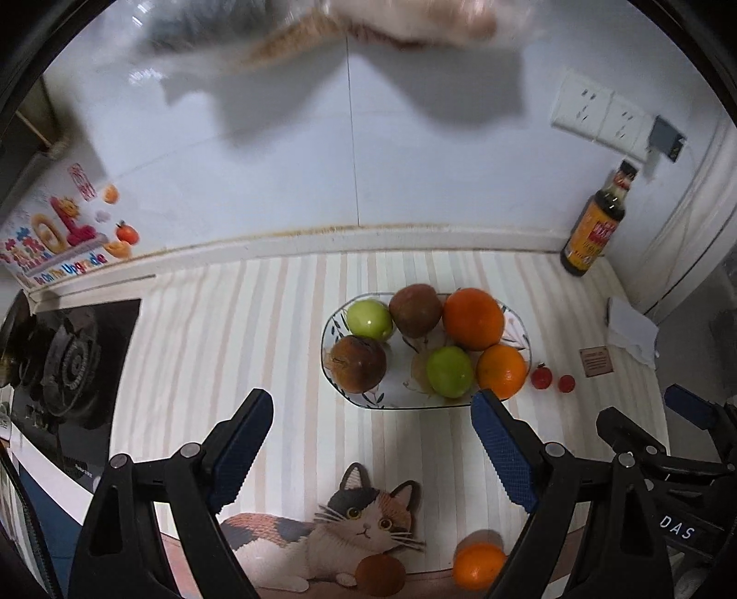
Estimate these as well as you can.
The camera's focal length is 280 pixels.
For this image, determine the depth of the patterned oval plate seen at (332, 322). Use m.
0.363 metres.

Next, the distance between the spot at pixel (508, 517) and the spot at pixel (330, 393). Use m.
0.280 metres.

Check the photo: how much farther is the dark sauce bottle seen at (596, 226) than the cat-print mat seen at (349, 520), in m?
0.075 metres.

Quick check: how far is the spot at pixel (480, 114) from the dark sauce bottle seen at (596, 226), in m?
0.265 metres.

I'm wondering how far the patterned oval plate seen at (332, 322) is from the cat-print mat seen at (349, 520). Use m.
0.249 metres.

depth from camera for the spot at pixel (515, 454)
Use m.
0.072 metres.

Figure out whether the spot at pixel (131, 368) or the spot at pixel (256, 114) is nearer the camera.
The spot at pixel (256, 114).

